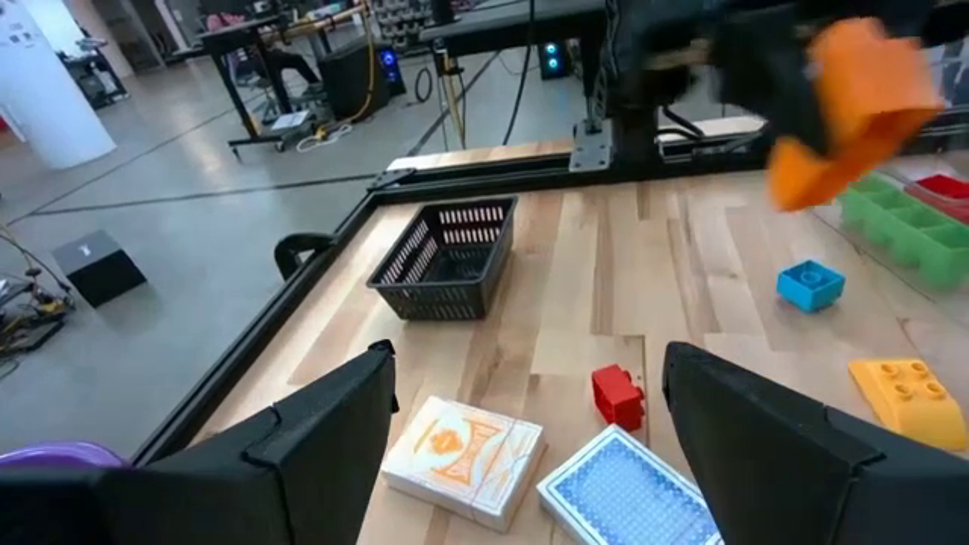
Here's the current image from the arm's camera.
The small blue brick at (809, 282) appears at a camera distance of 36.8 cm.
I need to move sideways to line up with the small blue brick at (809, 282), and the move is 23.1 cm to the right.
